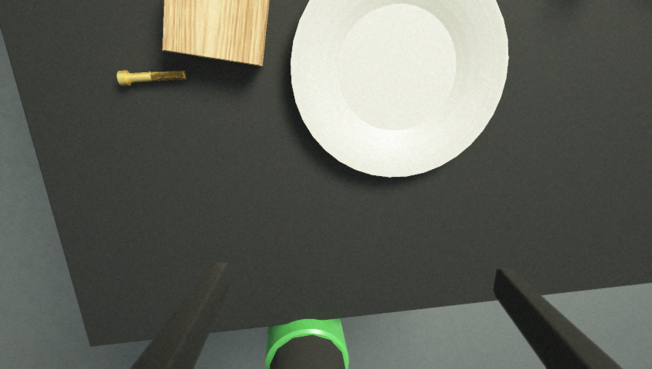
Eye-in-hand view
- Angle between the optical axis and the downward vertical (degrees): 18
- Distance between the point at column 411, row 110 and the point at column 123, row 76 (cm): 25.1
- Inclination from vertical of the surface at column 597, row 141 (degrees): 90
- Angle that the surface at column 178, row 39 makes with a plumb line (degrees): 90
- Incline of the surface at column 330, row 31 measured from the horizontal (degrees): 21
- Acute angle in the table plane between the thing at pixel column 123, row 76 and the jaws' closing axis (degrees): 4
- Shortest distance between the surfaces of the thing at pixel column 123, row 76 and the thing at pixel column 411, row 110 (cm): 9.0
